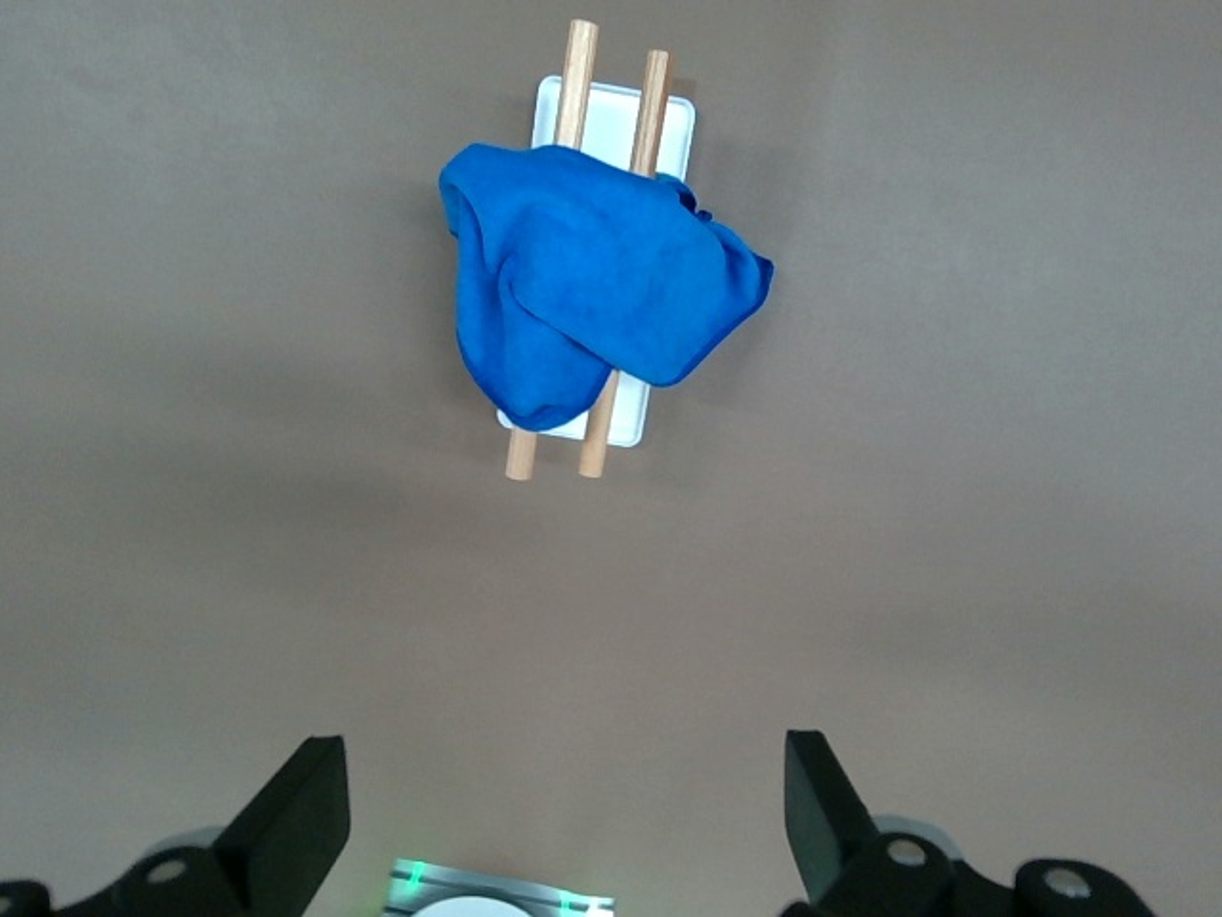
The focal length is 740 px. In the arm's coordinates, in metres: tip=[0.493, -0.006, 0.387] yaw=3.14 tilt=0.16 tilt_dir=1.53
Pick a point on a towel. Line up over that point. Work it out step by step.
Towel: at (596, 268)
Going straight down, the gripper lands at: (601, 449)
Error right in the image ~ 0.001 m
Error up in the image ~ 0.105 m
Image right, in the arm's axes = (cos(yaw), sin(yaw)) = (cos(3.14), sin(3.14)) = (-1.000, 0.002)
Image up, in the arm's axes = (-sin(yaw), cos(yaw)) = (-0.002, -1.000)
Move = error right * image right + error up * image up = 0.001 * (-1.000, 0.002) + 0.105 * (-0.002, -1.000) = (-0.001, -0.105) m
New position = tip + move = (0.493, -0.006) + (-0.001, -0.105) = (0.492, -0.111) m
Length of the move = sqrt((-0.001)**2 + (-0.105)**2) = 0.105 m
Lined up before the move (within 0.02 m)? 0.105 >= 0.02, so no
